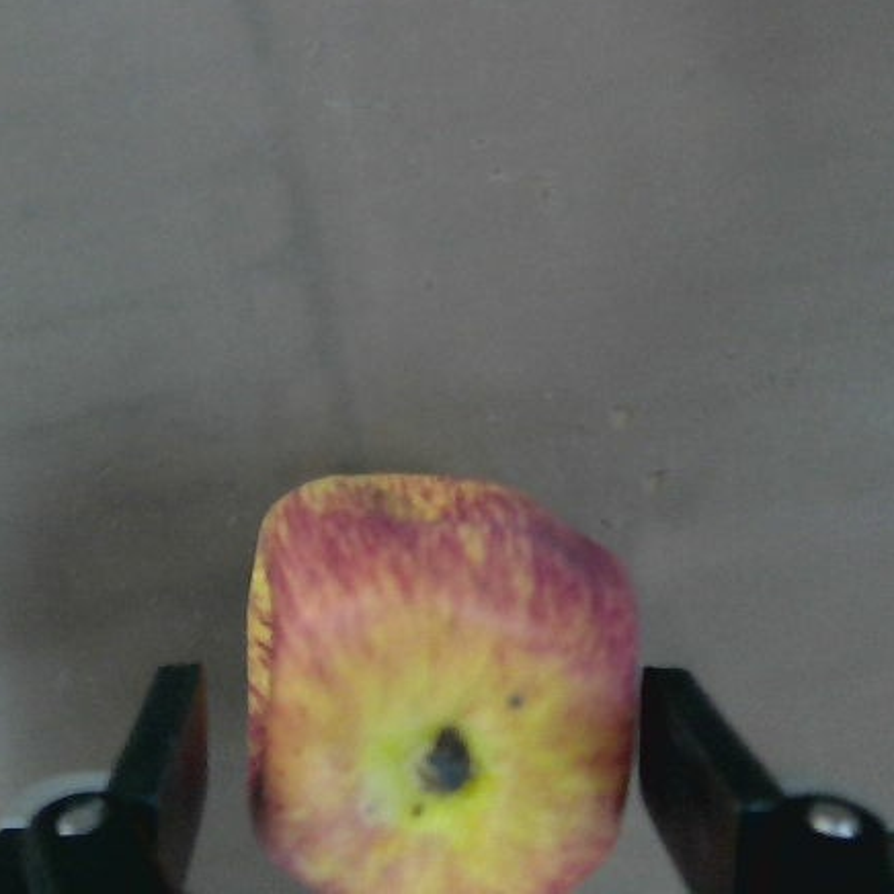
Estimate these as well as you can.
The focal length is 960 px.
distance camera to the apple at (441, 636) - 5.1 inches
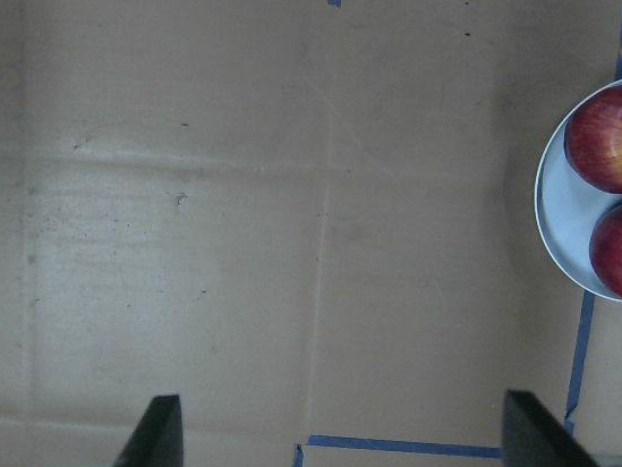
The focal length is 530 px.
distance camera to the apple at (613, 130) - 14.2 inches
